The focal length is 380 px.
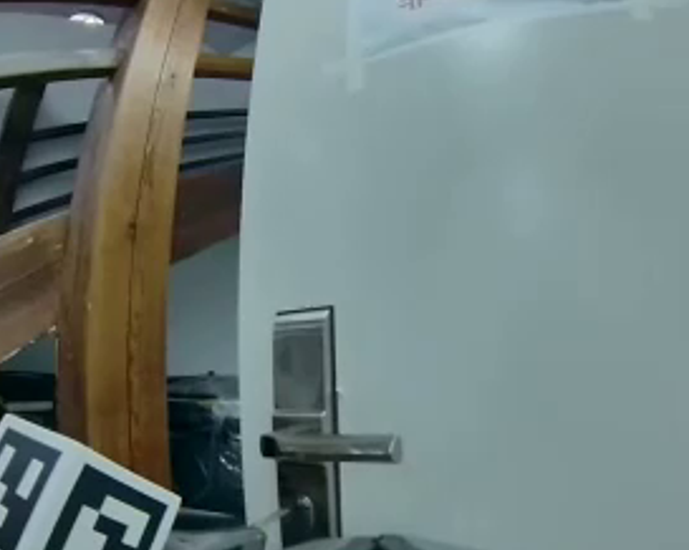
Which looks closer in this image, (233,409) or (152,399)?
(152,399)

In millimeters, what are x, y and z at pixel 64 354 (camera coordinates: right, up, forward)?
(-471, -116, 558)

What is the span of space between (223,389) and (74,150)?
1.656 metres

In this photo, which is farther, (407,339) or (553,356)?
(407,339)

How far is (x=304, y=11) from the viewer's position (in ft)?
1.582

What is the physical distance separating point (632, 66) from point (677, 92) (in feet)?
0.147

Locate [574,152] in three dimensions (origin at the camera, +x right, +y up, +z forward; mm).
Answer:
(184, 106, 279)

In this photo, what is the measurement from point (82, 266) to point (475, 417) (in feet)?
2.049

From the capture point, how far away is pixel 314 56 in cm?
45.0

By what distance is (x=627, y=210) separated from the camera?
0.820 feet

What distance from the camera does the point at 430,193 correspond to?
1.102 feet

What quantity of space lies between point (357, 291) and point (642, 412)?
25.7cm

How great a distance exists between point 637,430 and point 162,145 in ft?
2.682

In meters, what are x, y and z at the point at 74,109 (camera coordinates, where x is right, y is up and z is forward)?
(-1.394, 0.895, 1.759)

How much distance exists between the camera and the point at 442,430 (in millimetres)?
285

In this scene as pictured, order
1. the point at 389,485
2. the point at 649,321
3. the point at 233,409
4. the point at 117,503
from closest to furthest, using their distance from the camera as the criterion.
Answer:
the point at 117,503
the point at 649,321
the point at 389,485
the point at 233,409

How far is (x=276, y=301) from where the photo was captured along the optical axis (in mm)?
397

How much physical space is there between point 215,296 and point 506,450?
2.153 metres

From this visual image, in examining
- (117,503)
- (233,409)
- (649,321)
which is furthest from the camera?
(233,409)

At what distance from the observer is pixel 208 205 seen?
960mm

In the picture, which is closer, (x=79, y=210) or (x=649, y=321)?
(x=649, y=321)

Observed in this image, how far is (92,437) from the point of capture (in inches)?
19.11

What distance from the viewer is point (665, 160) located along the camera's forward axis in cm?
24.1
